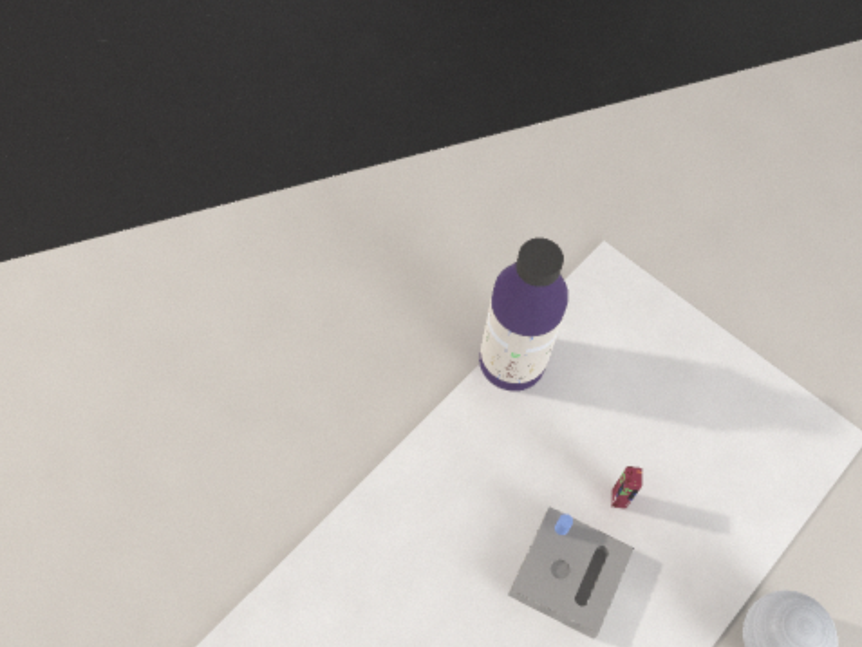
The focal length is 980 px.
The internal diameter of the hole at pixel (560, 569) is 0.014 metres.
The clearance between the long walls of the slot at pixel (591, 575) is 0.009 metres.
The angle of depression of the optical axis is 61 deg.
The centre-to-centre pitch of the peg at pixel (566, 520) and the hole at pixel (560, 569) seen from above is 0.030 metres.
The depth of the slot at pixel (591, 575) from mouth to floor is 0.009 metres.
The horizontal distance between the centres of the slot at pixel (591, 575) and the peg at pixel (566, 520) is 0.039 metres.
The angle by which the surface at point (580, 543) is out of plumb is 90 deg.
